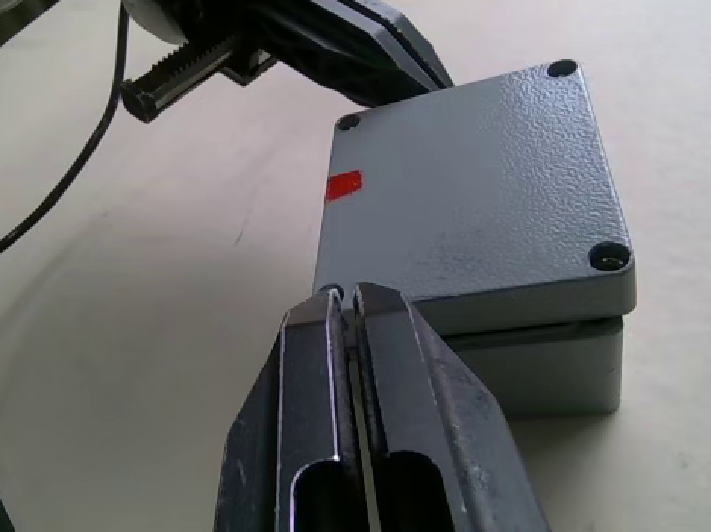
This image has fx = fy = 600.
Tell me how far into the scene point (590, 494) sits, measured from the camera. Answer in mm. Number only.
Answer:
153
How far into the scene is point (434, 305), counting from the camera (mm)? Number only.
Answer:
124
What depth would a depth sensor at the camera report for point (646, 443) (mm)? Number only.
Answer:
155
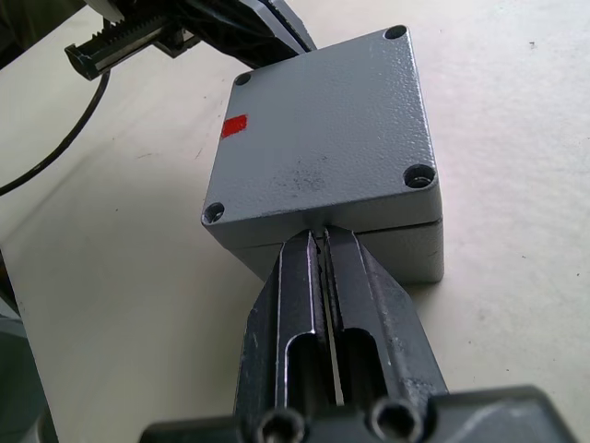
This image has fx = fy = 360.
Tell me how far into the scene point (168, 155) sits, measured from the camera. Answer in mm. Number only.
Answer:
252
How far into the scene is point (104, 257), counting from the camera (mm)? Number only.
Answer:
218
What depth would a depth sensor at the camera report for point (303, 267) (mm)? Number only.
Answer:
88
